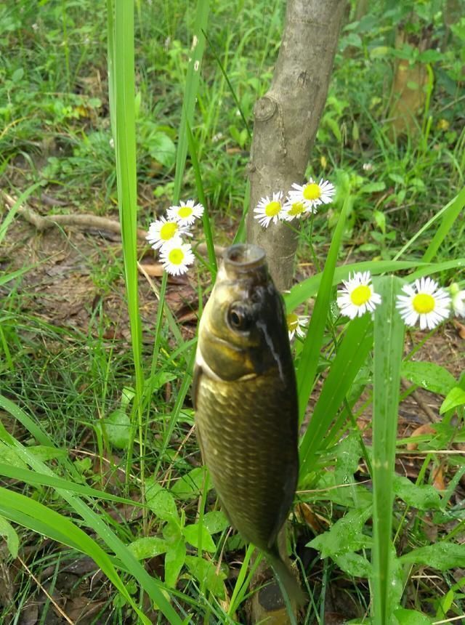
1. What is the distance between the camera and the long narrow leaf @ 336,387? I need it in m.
The long narrow leaf @ 336,387 has a depth from the camera of 0.361m.
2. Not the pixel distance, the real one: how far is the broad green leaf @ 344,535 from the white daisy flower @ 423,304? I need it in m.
The direct distance between the broad green leaf @ 344,535 and the white daisy flower @ 423,304 works out to 0.127m.
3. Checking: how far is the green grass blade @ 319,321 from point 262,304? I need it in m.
Measured point to point, the green grass blade @ 319,321 and point 262,304 are 0.075m apart.
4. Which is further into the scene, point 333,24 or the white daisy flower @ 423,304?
When point 333,24 and the white daisy flower @ 423,304 are compared by camera distance, the farther is point 333,24.
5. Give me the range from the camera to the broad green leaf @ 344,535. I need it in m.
The image puts the broad green leaf @ 344,535 at a depth of 0.395m.
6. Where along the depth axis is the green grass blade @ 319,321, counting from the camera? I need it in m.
The green grass blade @ 319,321 is at a depth of 0.359m.
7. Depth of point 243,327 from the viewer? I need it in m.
Point 243,327 appears at a camera distance of 0.293m.
